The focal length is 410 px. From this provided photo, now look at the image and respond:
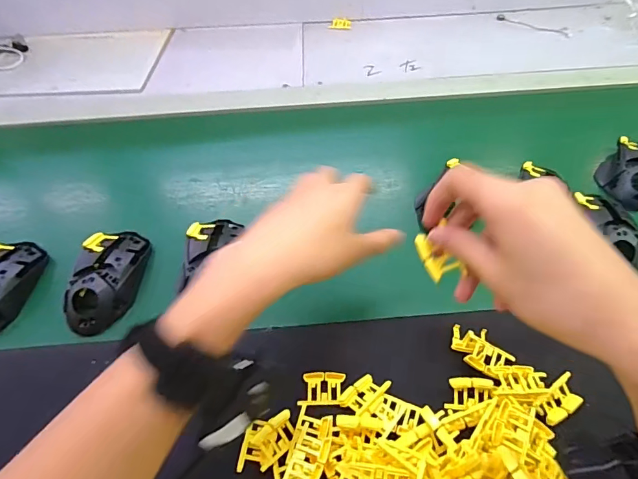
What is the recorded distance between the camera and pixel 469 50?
0.734 metres

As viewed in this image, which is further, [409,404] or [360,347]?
[360,347]

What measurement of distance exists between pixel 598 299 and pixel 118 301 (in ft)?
1.373

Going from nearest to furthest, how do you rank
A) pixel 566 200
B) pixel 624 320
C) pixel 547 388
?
1. pixel 624 320
2. pixel 566 200
3. pixel 547 388

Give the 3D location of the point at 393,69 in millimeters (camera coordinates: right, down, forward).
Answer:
(130, -296, 687)

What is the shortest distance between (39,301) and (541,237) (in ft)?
1.638

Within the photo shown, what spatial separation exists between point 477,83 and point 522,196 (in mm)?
503

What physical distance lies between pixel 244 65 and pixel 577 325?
67.4cm

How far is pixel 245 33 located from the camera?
808mm

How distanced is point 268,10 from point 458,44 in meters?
0.389

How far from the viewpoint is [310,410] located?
1.170 feet

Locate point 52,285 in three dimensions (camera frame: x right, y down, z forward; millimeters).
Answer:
(-298, 50, 491)

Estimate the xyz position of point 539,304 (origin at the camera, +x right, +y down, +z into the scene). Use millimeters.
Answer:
(122, 36, 220)

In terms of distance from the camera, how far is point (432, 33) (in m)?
0.757

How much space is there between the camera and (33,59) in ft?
2.645

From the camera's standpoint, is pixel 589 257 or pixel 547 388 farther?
pixel 547 388

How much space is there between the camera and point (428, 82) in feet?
2.136

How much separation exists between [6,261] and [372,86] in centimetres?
54.3

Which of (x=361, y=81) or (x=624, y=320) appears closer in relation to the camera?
(x=624, y=320)

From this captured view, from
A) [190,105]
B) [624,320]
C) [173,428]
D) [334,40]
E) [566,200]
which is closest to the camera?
[624,320]

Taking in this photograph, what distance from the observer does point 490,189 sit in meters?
0.239

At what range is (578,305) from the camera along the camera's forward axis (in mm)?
208

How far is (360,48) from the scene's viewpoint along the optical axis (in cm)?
73.4
